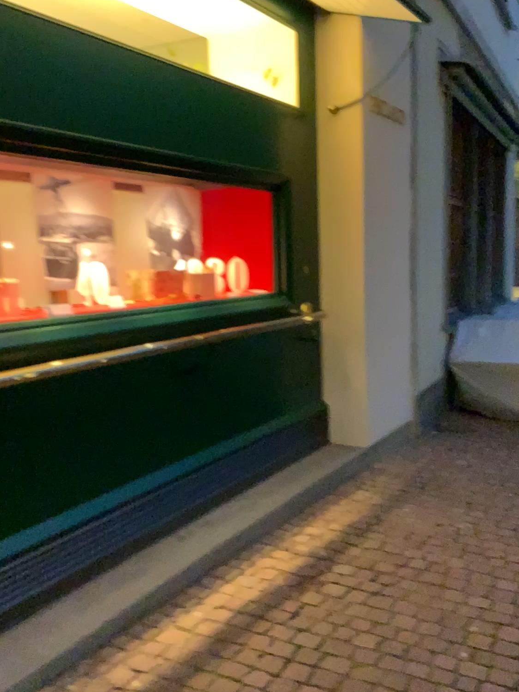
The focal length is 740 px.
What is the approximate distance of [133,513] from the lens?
3217 mm

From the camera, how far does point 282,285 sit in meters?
4.56

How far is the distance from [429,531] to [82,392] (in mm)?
1967

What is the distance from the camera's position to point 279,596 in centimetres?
303

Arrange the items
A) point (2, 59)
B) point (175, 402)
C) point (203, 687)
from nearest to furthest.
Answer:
point (203, 687), point (2, 59), point (175, 402)

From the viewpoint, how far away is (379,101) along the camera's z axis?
191 inches

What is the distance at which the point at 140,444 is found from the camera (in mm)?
3304

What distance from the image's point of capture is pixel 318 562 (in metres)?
3.39

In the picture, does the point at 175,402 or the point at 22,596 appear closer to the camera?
the point at 22,596

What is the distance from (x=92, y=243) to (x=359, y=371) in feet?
6.61

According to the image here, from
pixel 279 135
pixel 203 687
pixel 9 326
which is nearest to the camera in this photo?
pixel 203 687

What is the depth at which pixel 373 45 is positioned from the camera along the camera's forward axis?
4.76 m

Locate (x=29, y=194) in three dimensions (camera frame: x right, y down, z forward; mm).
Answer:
(-1055, -695, 3401)

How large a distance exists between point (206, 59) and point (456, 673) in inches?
133

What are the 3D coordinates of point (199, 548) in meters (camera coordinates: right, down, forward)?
(-0.27, 0.93, 3.38)

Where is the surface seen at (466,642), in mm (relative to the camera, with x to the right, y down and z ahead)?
(765, 1093, 2716)

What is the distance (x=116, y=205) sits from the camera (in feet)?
13.0

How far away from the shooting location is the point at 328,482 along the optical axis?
14.6ft

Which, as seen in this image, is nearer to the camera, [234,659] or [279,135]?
[234,659]

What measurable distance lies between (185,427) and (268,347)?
0.90 m

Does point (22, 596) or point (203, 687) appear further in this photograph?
point (22, 596)

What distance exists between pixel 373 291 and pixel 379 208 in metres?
0.56

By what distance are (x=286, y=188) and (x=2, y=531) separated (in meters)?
2.71
